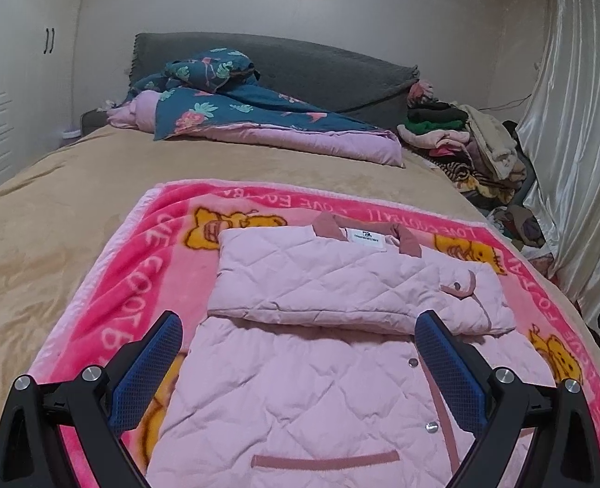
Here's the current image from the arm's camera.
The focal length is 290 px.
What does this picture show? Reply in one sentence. A light pink quilted jacket lies partly folded on a pink cartoon blanket on a bed, with two black and blue gripper fingers in the foreground.
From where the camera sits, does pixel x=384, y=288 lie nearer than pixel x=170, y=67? Yes
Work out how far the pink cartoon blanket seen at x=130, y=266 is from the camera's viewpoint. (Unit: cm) 41.5
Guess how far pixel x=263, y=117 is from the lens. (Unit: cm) 123.1
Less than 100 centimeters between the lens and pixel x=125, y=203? Yes
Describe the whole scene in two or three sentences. A pale pink quilted jacket is laid out on a bright pink blanket with yellow cartoon figures, on top of a bed with a tan cover. Behind it are a folded floral quilt and a dark grey headboard, with a pile of clothes and a pale curtain on the right and a white cabinet on the left. Black gripper fingers with blue pads reach in from the bottom corners.
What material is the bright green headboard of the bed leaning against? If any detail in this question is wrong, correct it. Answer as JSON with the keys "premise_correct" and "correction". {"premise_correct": false, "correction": "The headboard is dark grey, not bright green."}
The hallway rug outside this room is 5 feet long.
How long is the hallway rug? The hallway rug is 5 feet long.
